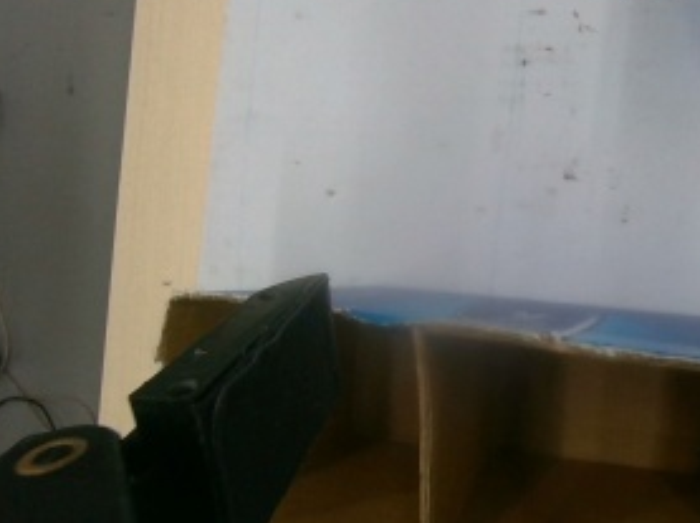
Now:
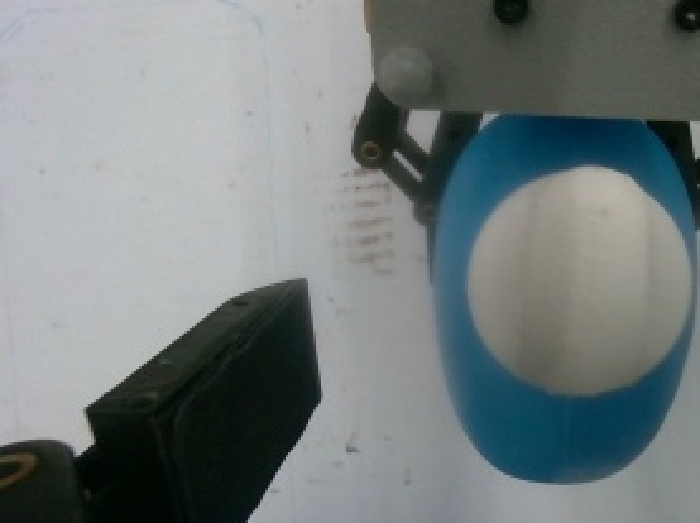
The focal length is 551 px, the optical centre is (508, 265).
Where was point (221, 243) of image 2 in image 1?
out of view
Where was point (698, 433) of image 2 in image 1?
out of view
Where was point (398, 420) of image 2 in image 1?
[624, 152]
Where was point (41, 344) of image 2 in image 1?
[281, 36]
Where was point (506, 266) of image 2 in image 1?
moved
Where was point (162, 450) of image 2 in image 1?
on the gripper
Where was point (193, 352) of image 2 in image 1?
on the gripper
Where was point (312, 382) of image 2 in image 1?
on the gripper
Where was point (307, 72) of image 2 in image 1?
out of view
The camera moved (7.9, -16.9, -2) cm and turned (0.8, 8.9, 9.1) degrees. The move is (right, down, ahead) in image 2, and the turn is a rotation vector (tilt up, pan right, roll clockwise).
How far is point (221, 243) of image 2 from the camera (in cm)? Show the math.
In image 1: out of view, so can't triangulate
Estimated depth ≈ 35.4 cm
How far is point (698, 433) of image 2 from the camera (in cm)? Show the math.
In image 1: out of view, so can't triangulate
Estimated depth ≈ 35.5 cm
